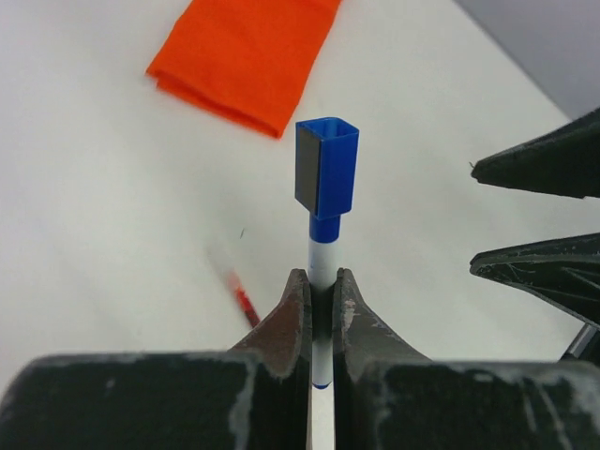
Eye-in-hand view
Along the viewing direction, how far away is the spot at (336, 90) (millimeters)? Around 491mm.
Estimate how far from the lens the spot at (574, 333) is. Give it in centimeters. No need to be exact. 43cm, roughly.
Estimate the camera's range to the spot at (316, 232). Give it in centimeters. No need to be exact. It's 11cm away.
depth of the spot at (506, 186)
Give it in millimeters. I'd estimate 214mm.
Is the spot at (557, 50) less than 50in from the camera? yes
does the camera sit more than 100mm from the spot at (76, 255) yes
